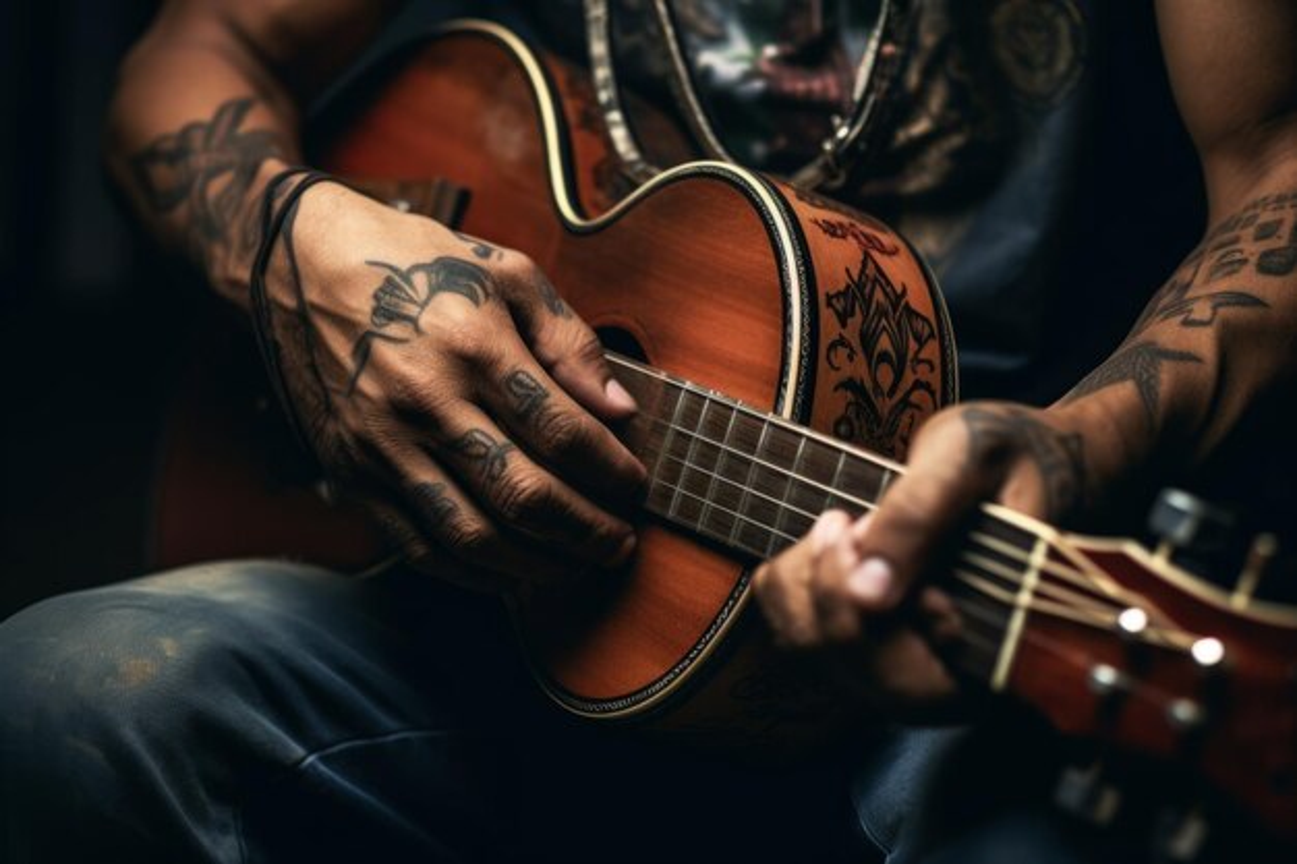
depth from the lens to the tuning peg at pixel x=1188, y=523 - 80.5 centimeters
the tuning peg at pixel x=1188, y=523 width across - 2.2 centimeters
